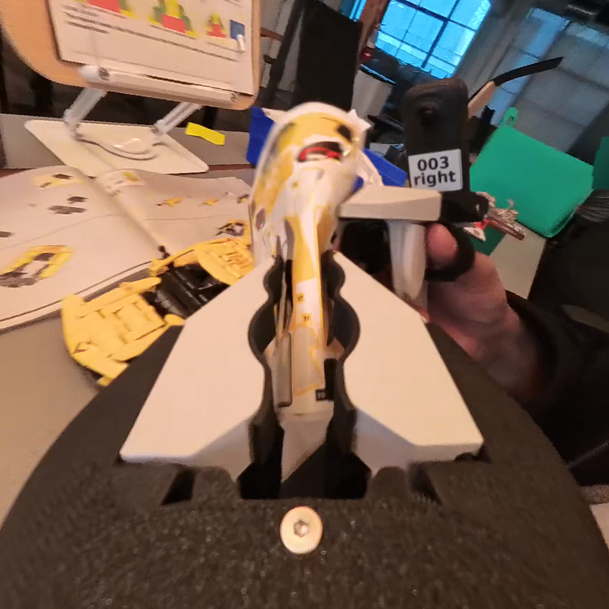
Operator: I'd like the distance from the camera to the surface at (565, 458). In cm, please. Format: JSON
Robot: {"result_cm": 26.9}
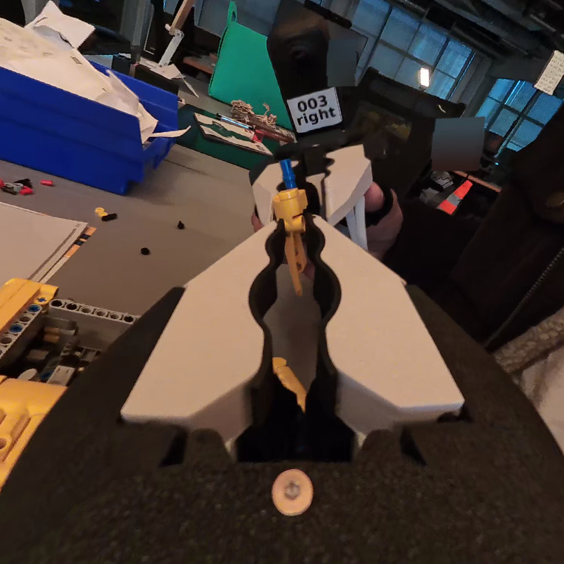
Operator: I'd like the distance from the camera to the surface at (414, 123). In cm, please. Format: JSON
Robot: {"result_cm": 114.1}
